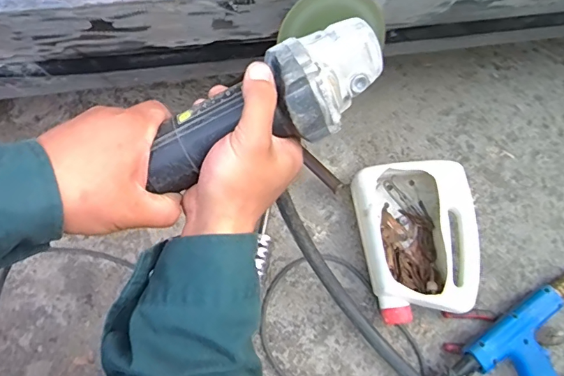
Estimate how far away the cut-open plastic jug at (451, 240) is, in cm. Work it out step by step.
Edges: (407, 161), (407, 324)
True size ≈ 25.0 cm
Size in the image = 324 − 161 = 163 px
Focal length ≈ 450 px
Depth = focal length × true size ÷ size in the image = 450 × 25.0 ÷ 163 = 69.0 cm
